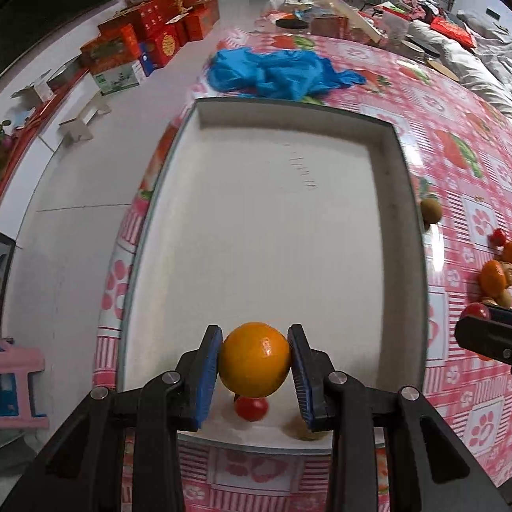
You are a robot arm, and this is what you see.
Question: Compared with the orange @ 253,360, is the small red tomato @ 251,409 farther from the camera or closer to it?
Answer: Farther.

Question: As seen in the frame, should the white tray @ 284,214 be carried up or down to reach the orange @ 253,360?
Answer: Down.

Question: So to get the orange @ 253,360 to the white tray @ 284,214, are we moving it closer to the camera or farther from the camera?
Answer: Farther.

